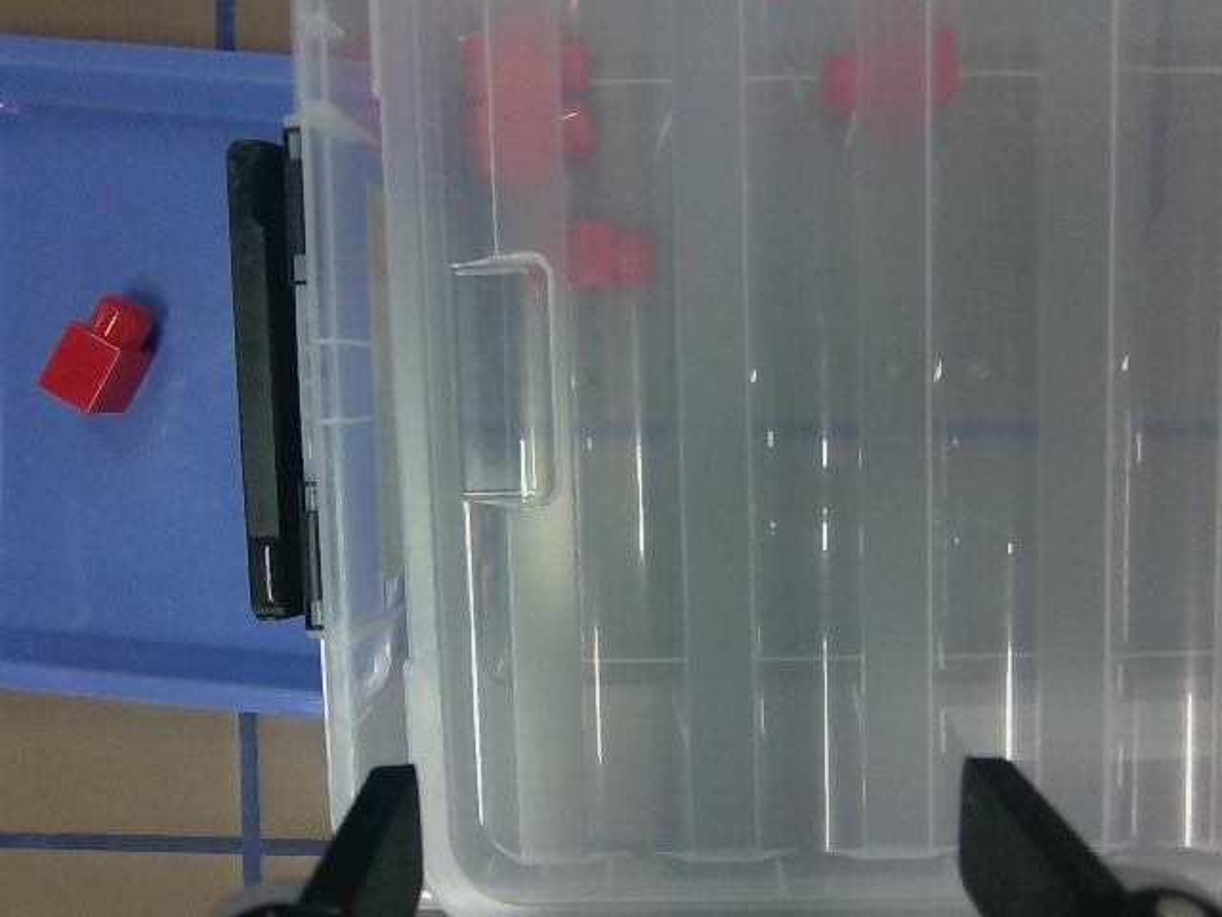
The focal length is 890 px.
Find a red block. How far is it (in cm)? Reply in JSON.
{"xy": [100, 362], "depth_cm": 44.7}
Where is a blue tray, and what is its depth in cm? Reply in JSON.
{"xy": [121, 511], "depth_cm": 48.3}
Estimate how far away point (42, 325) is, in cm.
47.5
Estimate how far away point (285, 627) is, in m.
0.485
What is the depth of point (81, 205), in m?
0.469
